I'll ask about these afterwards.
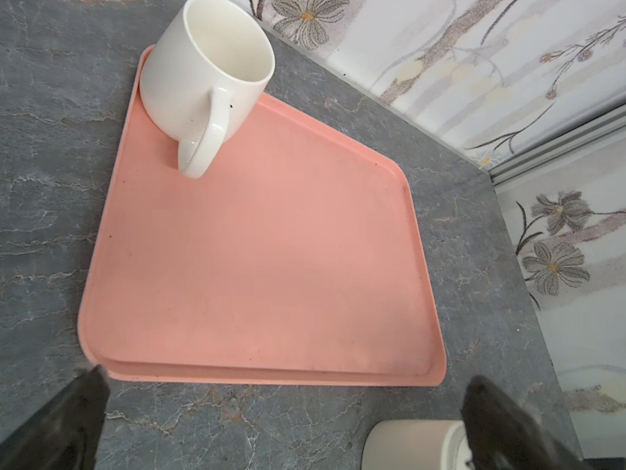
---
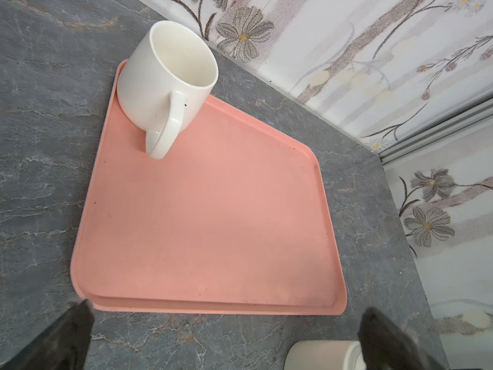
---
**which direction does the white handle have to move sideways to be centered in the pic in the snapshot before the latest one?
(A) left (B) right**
(B)

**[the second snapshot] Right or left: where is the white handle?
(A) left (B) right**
(A)

